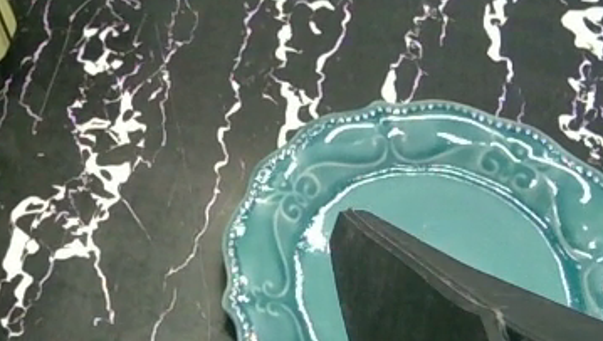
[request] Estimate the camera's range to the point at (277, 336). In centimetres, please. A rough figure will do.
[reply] 36
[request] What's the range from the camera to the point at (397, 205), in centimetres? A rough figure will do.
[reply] 41
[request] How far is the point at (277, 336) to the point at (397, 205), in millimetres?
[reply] 99
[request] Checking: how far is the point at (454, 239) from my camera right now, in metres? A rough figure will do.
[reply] 0.40
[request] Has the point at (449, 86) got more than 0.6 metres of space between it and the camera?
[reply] Nope
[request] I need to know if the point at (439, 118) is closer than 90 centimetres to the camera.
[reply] Yep
